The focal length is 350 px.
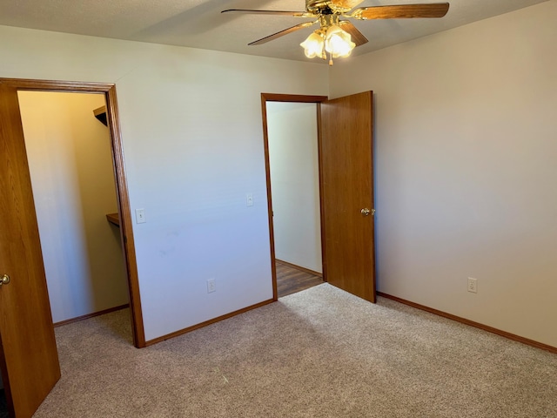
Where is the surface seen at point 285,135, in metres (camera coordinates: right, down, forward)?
(0.08, -0.92, 4.39)

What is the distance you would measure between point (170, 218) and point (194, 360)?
1.11 meters

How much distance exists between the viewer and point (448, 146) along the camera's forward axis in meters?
2.85

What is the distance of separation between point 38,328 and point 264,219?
1.93 m

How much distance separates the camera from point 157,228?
2826mm

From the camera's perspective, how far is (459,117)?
2.75m

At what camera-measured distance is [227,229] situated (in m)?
3.20

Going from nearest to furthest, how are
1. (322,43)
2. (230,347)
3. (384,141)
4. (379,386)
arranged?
1. (322,43)
2. (379,386)
3. (230,347)
4. (384,141)

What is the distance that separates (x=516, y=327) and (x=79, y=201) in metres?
3.83

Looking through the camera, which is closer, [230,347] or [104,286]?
[230,347]

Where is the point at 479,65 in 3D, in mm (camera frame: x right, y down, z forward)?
(1482, -1053, 2594)

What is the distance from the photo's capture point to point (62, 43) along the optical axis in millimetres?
2338

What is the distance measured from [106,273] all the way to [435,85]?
348cm

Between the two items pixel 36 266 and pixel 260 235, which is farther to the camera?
pixel 260 235

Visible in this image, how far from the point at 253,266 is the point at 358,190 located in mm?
1234

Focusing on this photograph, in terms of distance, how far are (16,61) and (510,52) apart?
3254 mm

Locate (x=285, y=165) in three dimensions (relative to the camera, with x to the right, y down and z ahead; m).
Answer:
(0.09, -0.56, 4.46)

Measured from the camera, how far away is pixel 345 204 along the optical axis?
3533mm

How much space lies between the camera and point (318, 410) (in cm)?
202

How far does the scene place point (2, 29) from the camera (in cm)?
215

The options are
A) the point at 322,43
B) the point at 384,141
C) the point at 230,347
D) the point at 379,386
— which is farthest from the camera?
the point at 384,141

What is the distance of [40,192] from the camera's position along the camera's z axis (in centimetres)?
308
